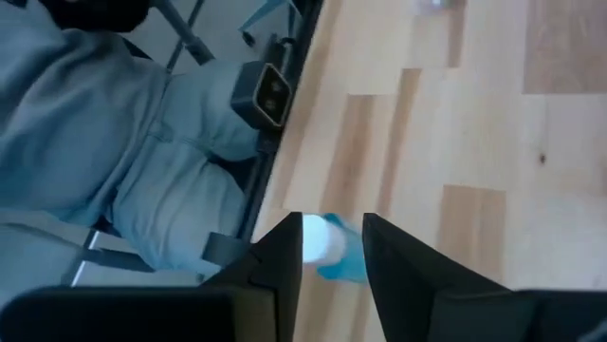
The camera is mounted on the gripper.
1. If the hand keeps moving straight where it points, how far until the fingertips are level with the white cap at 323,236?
1.1 inches.
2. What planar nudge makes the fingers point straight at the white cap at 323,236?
0.1 inches to the left; 0.9 inches down.
